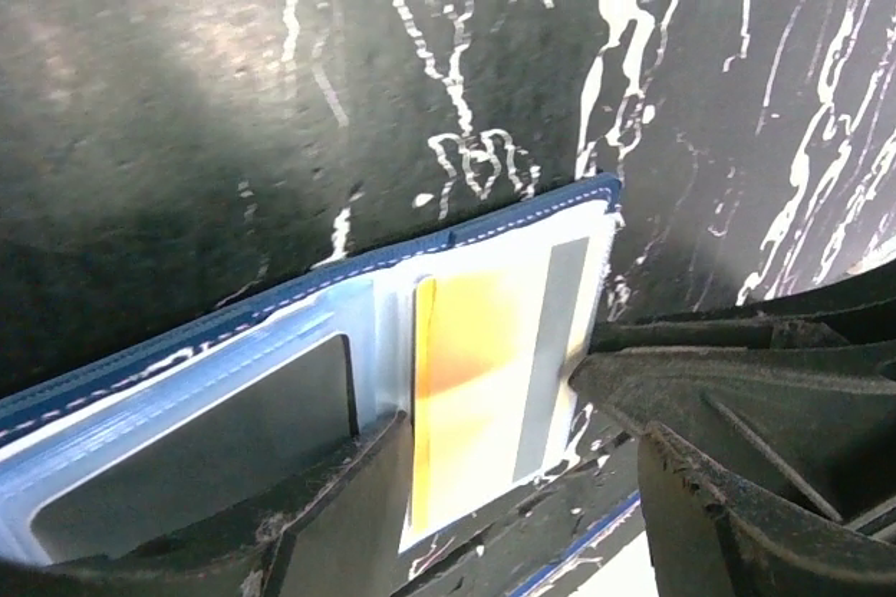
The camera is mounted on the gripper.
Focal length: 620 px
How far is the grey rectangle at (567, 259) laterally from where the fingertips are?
right: 0.012 m

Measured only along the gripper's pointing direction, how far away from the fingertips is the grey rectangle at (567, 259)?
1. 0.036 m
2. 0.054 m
1

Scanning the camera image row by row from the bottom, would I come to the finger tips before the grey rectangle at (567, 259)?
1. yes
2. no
1

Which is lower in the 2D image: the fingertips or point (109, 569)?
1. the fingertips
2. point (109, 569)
2

